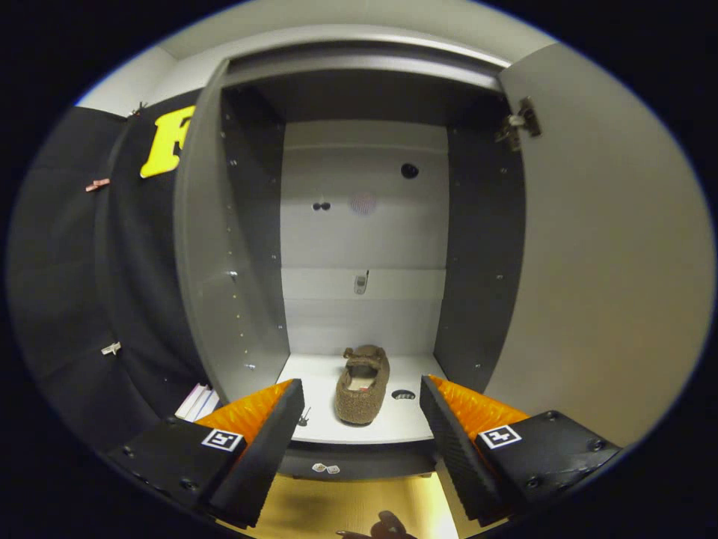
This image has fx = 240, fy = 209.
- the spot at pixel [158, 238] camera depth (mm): 542
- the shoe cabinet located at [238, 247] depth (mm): 298
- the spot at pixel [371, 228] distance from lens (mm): 487
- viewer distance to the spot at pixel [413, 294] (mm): 515
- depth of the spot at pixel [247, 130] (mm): 268
